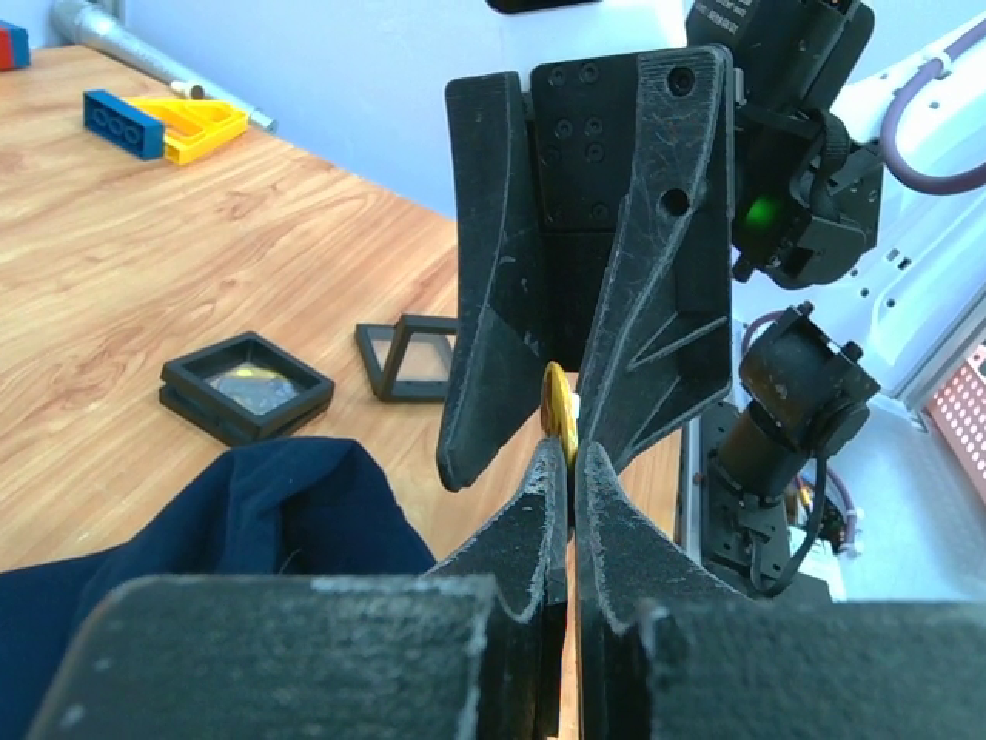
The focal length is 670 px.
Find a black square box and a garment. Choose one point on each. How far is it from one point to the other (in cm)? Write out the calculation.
Black square box: at (239, 386), depth: about 39.4 cm
Garment: at (288, 509), depth: about 25.0 cm
Gap in the image plane: about 10.3 cm
Depth gap = 39.4 - 25.0 = 14.4 cm
Straight-line distance = sqrt(gap in the image plane^2 + depth gap^2) = sqrt(10.3^2 + 14.4^2) = 17.7 cm
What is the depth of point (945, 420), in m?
0.785
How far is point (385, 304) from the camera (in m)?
0.544
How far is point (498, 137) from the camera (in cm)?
19.4
